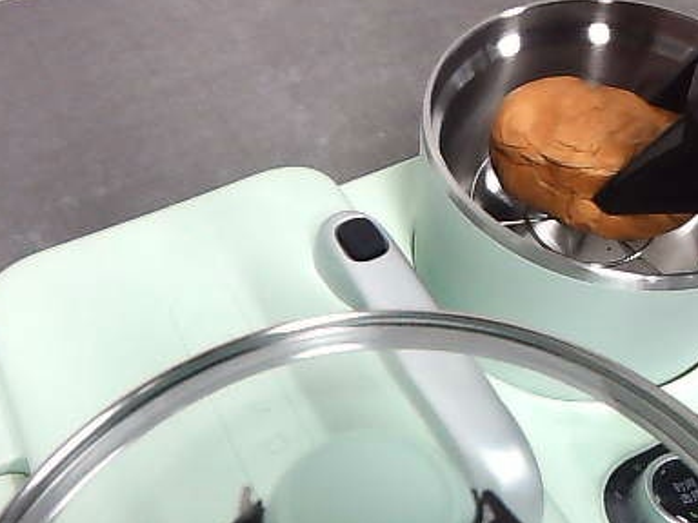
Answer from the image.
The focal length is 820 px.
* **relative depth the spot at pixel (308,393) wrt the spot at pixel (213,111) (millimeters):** -228
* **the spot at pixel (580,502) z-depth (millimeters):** 320
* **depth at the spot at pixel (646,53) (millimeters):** 369
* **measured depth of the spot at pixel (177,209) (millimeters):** 377
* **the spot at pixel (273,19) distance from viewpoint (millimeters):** 601
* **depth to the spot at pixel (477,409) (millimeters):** 267
